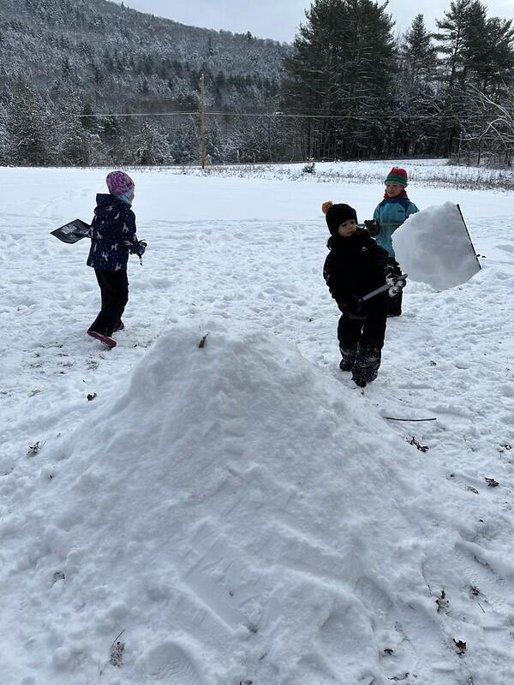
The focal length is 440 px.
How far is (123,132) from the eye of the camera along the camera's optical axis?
61281 mm

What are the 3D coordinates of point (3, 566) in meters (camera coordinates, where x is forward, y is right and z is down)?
(2.18, -1.27, 1.12)

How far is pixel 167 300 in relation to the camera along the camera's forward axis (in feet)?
19.8

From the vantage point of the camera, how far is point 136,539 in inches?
84.4

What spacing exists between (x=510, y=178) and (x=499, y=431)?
27552 mm

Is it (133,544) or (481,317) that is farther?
(481,317)

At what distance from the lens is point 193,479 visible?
2299mm

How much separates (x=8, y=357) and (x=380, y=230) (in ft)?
13.7

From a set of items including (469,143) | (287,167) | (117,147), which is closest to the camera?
(287,167)

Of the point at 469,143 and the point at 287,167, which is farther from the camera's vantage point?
the point at 469,143

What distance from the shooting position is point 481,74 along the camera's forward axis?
1788 inches

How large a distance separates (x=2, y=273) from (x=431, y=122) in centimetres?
5037

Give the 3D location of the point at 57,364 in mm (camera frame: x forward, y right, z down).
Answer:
(4316, -1972, 216)

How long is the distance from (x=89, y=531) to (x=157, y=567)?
431mm

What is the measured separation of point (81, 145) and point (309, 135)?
25154mm

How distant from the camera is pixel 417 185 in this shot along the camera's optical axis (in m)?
19.0

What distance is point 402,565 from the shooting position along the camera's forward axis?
215 centimetres

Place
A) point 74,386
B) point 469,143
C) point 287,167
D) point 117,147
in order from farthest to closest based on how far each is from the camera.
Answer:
point 117,147 > point 469,143 > point 287,167 > point 74,386

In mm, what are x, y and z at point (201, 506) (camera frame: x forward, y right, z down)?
(2215, -281, 833)

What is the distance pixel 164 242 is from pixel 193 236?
2.30 ft

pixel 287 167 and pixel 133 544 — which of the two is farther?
pixel 287 167

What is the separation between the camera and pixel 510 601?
2.13 metres

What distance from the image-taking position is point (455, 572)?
221 centimetres
